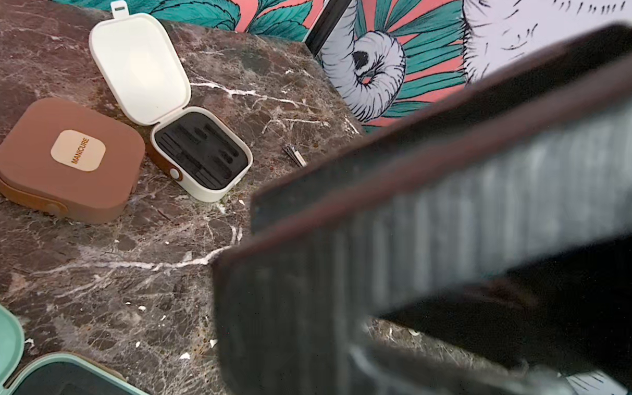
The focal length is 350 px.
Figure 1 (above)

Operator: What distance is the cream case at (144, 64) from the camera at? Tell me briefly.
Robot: Roughly 38 centimeters.
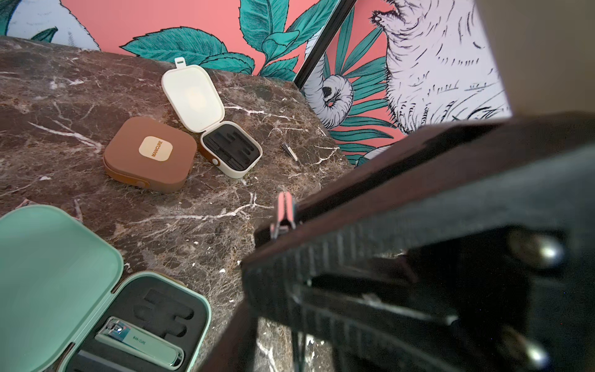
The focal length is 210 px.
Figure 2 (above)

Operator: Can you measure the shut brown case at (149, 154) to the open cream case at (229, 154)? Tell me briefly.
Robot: It's about 14 centimeters.
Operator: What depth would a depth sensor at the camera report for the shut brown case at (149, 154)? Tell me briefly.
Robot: The camera is 31 centimeters from the shut brown case at (149, 154).
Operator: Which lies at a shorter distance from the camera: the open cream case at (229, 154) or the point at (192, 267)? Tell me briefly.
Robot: It's the point at (192, 267).
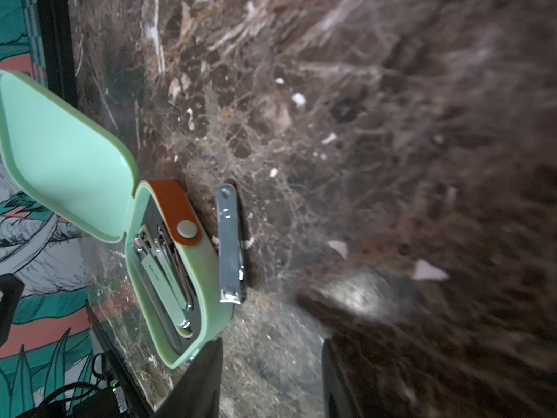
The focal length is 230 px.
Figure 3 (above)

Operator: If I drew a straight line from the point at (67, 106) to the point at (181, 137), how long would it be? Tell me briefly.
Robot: Roughly 8 centimeters.
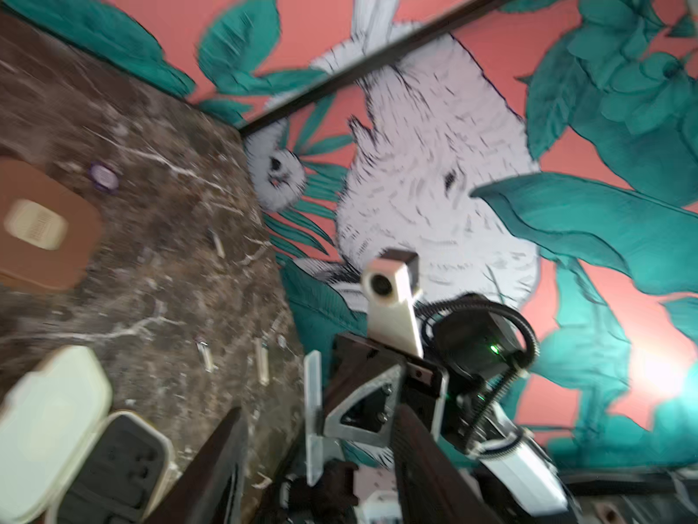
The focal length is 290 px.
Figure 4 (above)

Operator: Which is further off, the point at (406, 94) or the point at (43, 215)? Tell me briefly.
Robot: The point at (406, 94).
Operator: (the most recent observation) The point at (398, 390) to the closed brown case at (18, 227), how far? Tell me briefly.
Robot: Around 37 centimeters.
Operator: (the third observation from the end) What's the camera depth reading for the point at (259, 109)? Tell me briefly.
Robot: About 57 centimeters from the camera.
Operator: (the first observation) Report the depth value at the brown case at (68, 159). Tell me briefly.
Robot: Close to 30 centimeters.
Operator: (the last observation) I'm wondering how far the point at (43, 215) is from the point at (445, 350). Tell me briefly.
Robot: The distance is about 42 centimeters.
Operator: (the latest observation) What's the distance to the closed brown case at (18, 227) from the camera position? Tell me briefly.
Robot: Looks like 24 centimeters.
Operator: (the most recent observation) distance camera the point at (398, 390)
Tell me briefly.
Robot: About 24 centimeters from the camera.
